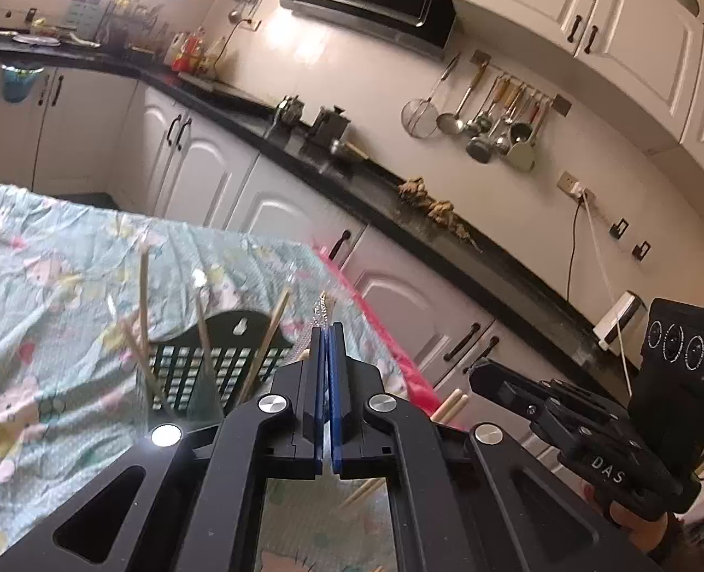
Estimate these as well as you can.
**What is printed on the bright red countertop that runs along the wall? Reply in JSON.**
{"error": "The countertop along the wall is black, not bright red, and no print can be seen on it."}

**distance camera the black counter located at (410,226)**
0.817 meters

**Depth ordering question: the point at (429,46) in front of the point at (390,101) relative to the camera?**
yes

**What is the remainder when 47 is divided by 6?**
The remainder is 5, because 6 times 7 is 42 and 47 minus 42 is 5.

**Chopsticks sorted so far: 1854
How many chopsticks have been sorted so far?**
1854 chopsticks

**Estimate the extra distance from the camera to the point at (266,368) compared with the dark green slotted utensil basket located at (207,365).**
0.065 meters

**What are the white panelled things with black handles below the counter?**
Kitchen cabinets

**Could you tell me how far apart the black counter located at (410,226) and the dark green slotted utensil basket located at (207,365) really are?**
0.650 meters

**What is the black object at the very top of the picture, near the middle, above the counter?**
It looks like a range hood mounted on the wall.

